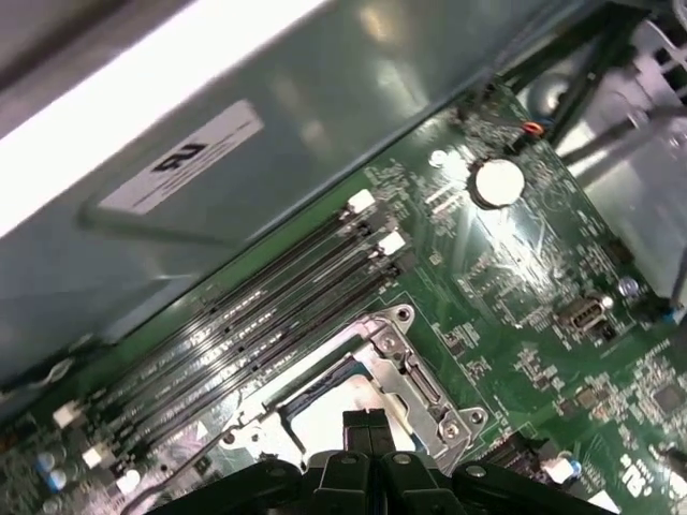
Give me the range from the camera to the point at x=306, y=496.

99 millimetres

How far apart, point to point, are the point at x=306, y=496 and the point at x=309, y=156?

91 millimetres

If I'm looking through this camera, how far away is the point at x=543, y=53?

200 millimetres

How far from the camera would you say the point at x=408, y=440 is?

180 millimetres

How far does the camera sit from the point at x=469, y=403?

187 millimetres

